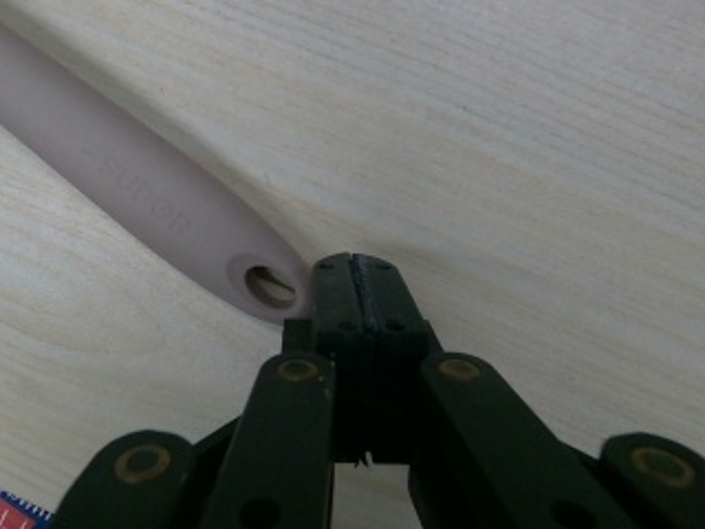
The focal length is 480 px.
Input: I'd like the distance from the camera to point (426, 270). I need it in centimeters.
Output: 11.5 cm.
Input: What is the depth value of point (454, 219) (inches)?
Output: 4.5 in.
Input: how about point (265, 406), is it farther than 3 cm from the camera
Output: Yes.
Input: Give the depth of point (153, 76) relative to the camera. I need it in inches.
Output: 4.3 in.
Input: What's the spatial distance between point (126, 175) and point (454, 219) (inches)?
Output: 3.0 in.
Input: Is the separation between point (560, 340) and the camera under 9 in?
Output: Yes.
